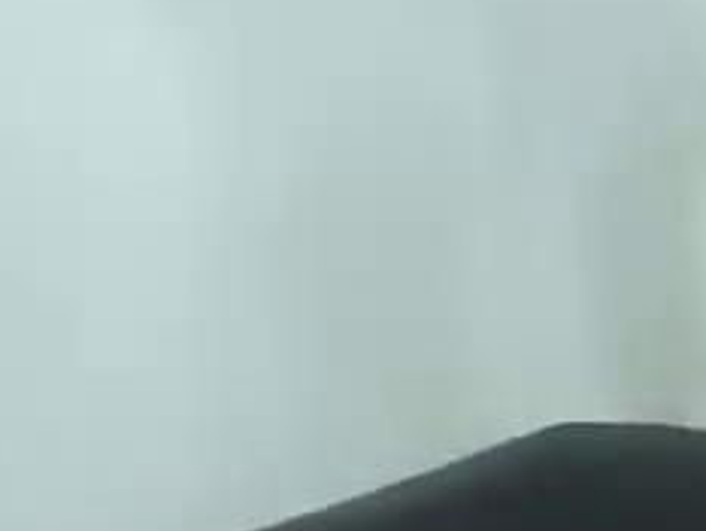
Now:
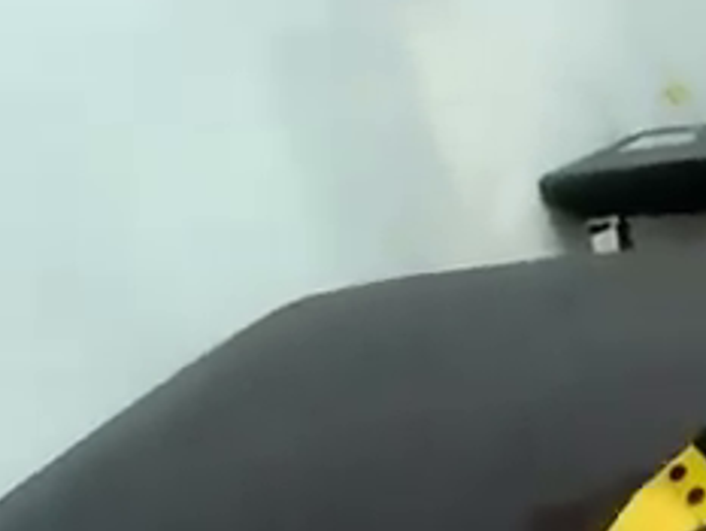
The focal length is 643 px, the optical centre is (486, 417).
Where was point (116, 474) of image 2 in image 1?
[405, 530]
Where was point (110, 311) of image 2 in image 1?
[410, 391]
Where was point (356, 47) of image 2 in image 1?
[641, 203]
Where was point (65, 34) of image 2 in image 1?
[411, 140]
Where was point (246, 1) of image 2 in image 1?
[559, 144]
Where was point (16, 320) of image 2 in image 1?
[332, 376]
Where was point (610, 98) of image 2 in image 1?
out of view
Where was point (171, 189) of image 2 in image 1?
[478, 301]
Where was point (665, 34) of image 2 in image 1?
out of view
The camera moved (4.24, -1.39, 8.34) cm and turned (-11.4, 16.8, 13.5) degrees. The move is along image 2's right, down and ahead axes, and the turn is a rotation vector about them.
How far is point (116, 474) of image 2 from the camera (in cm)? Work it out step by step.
In image 1: (405, 530)
Lens distortion: too large to triangulate
Depth: about 31.7 cm
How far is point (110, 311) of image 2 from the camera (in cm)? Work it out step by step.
In image 1: (410, 391)
Lens distortion: too large to triangulate
Depth: about 41.0 cm
